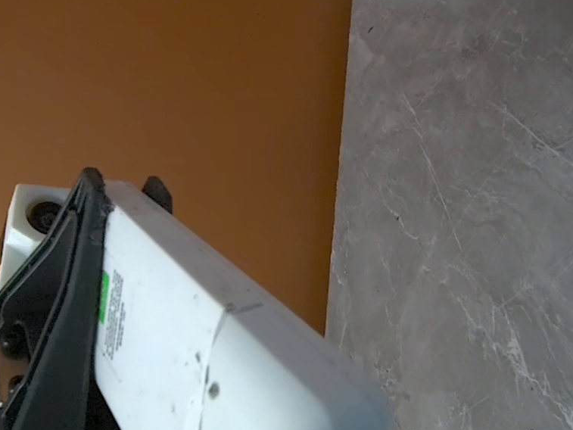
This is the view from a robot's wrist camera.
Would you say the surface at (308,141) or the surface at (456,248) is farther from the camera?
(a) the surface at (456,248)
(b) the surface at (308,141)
b
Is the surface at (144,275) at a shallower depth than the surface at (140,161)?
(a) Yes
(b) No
a
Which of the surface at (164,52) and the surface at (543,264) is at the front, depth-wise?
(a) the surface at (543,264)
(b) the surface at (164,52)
a
